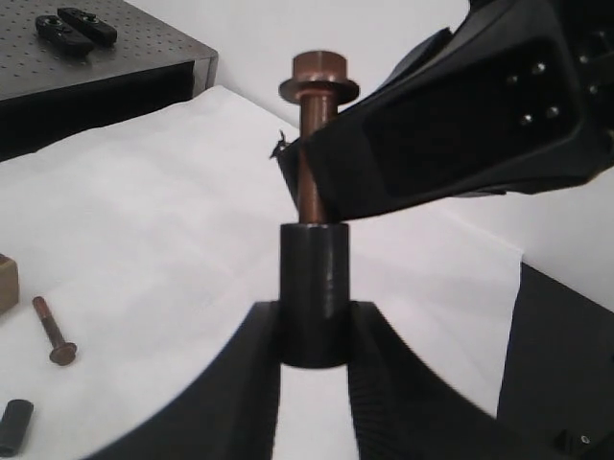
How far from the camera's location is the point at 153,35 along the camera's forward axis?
849 millimetres

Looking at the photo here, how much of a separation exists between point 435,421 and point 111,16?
0.956m

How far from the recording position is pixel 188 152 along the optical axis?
690 mm

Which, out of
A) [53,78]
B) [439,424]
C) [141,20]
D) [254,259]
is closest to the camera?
[439,424]

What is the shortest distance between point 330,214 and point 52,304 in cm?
39.8

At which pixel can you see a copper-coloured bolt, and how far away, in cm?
[315,111], 12.2 cm

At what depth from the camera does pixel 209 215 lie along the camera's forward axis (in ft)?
1.949

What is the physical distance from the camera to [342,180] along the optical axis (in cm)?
12.0

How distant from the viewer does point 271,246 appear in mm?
583

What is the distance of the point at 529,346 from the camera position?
58.4 centimetres

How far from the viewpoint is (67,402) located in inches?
14.52

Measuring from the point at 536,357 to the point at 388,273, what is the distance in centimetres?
19.8

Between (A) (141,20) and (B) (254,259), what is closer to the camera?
(B) (254,259)

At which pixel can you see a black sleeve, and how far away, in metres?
[312, 278], 0.113 metres

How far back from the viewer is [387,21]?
2.323 feet

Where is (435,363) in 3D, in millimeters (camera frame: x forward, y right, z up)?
(513, 137, -166)

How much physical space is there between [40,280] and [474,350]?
46.2 centimetres

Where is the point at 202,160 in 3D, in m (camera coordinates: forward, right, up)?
(0.686, -0.151, 0.071)

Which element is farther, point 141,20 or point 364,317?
point 141,20
